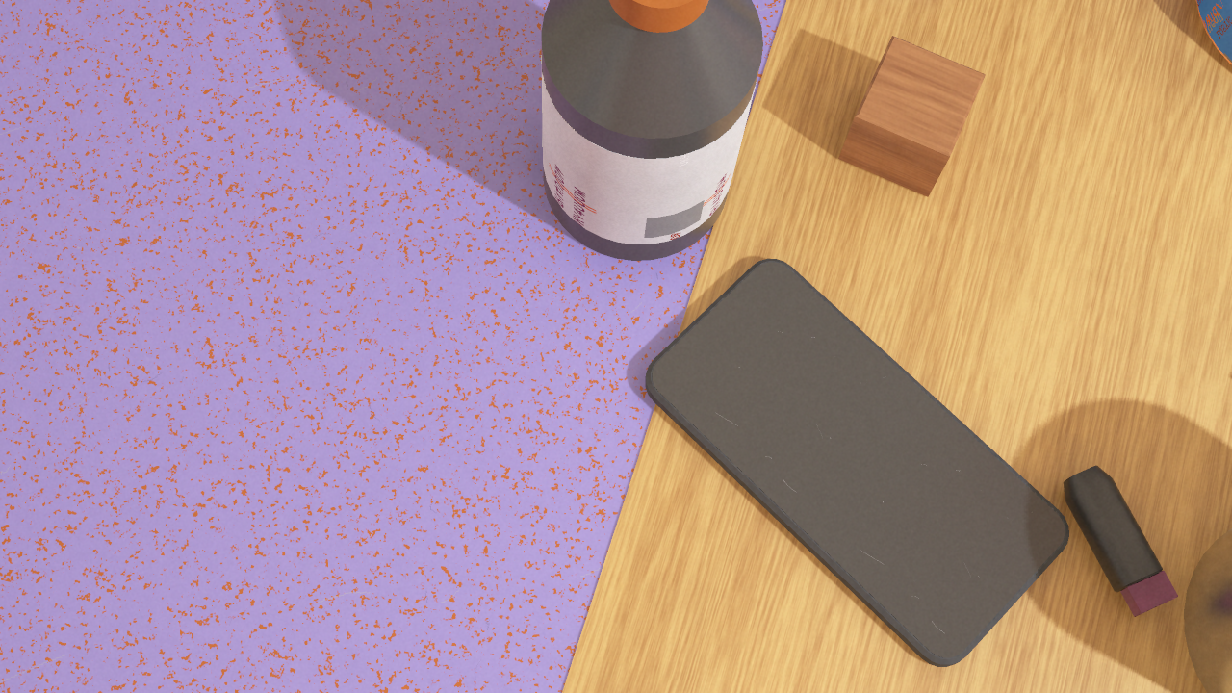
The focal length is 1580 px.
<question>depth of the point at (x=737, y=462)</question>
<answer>52.6cm</answer>
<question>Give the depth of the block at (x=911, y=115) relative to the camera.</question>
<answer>54.1cm</answer>
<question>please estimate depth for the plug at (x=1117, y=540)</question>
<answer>51.5cm</answer>
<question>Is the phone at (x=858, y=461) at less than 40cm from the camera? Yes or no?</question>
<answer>no</answer>
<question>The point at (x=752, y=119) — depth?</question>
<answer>57.7cm</answer>
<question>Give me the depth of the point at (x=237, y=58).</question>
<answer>57.8cm</answer>
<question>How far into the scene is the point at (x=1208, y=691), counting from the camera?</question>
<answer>51.4cm</answer>
